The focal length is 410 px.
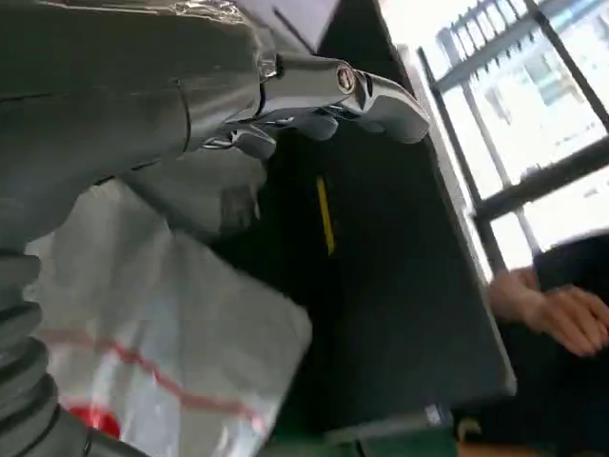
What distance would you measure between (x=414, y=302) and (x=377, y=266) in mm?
49

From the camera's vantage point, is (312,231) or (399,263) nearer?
(399,263)

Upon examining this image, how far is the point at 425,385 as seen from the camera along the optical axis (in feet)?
0.80

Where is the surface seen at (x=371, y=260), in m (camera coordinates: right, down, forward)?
(0.051, 0.024, 0.308)

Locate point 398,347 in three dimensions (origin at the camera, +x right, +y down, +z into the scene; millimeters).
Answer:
(63, 80, 271)

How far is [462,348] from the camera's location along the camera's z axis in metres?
0.22

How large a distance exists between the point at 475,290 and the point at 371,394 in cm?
12.7

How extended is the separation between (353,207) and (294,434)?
205 mm

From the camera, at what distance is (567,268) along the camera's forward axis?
2.588 ft

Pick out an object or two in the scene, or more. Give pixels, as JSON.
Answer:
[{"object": "parcel", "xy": [165, 342]}]

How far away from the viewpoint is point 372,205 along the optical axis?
0.31 metres

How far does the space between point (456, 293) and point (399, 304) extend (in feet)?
0.18

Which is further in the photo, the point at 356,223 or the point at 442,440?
the point at 442,440

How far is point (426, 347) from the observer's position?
244mm

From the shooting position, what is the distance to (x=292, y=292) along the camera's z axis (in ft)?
1.37

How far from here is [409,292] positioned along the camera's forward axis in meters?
0.27

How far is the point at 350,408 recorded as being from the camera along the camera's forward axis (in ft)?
1.04
